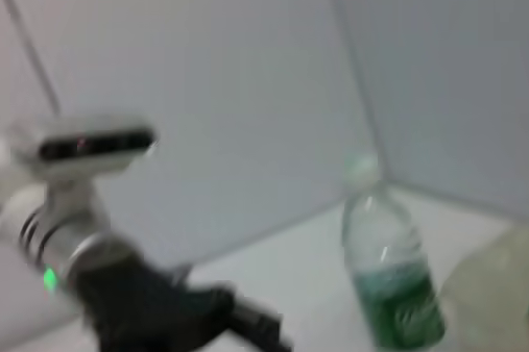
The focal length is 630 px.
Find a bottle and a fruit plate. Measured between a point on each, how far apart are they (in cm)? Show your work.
Bottle: pixel (385, 257), depth ≈ 45.8 cm
Fruit plate: pixel (489, 293), depth ≈ 51.0 cm
Gap in the image plane ≈ 9.8 cm
Depth gap = 51.0 - 45.8 = 5.2 cm
Distance = √(gap in the image plane² + depth gap²) = √(9.8² + 5.2²) = 11.1 cm
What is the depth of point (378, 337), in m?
0.481
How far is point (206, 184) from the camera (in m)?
0.863
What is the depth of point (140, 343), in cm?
38.9
